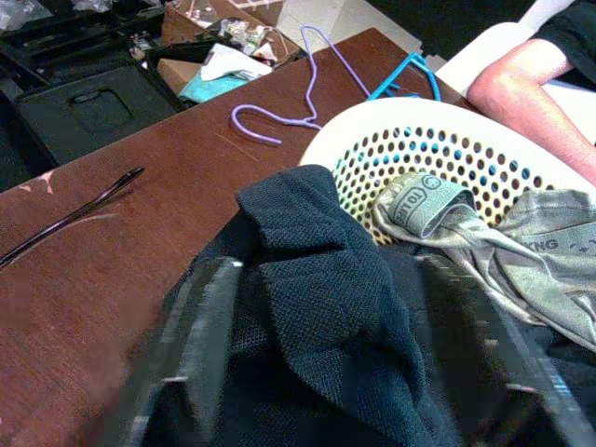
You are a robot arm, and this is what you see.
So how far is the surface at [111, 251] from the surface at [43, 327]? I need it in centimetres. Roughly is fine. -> The vector from the surface at [111, 251] to the surface at [43, 327] has a length of 6 cm.
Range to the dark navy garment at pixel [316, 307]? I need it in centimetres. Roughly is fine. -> The range from the camera to the dark navy garment at pixel [316, 307] is 12 cm.
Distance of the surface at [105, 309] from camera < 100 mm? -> Nope.
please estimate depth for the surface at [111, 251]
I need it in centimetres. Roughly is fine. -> The z-distance from the camera to the surface at [111, 251] is 27 cm.
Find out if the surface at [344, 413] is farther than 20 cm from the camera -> Nope.
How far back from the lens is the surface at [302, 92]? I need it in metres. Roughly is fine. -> The z-distance from the camera to the surface at [302, 92] is 0.43 m.
